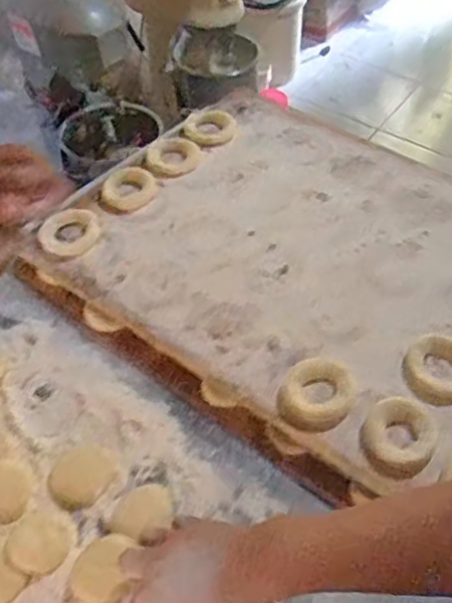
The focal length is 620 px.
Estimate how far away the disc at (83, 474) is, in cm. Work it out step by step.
Edge pixels: (48, 476), (116, 476)
Actual span ≈ 6.1 cm
Apparent span = 116 − 48 = 68 px
Depth = focal length × actual span / apparent span = 620 × 6.1 / 68 = 55.6 cm
